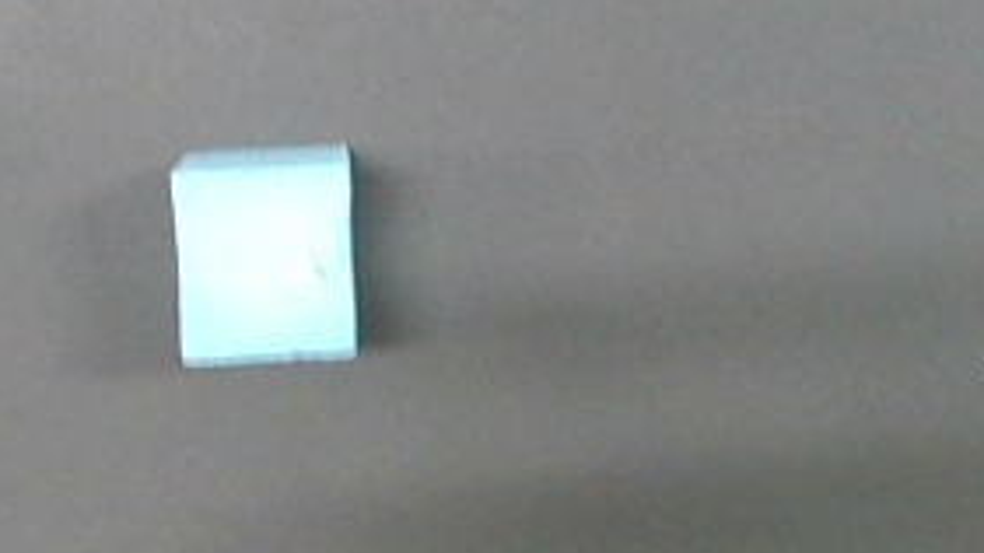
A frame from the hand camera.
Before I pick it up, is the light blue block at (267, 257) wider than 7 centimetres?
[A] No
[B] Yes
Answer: [A]
